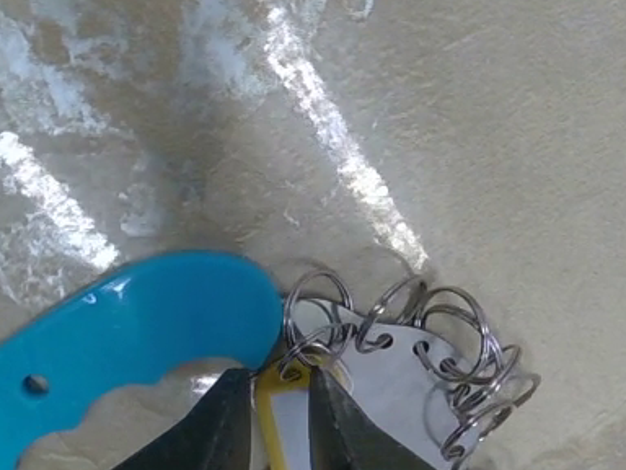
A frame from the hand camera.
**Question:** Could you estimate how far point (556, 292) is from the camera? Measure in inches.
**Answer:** 6.5 in.

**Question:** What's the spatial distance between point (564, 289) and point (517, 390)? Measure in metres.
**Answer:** 0.030 m.

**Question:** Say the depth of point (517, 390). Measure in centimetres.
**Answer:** 17.1 cm.

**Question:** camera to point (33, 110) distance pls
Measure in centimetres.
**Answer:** 13.2 cm.

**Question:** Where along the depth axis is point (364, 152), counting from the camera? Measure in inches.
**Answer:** 5.8 in.

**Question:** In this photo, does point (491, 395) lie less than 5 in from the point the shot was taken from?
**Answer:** No.

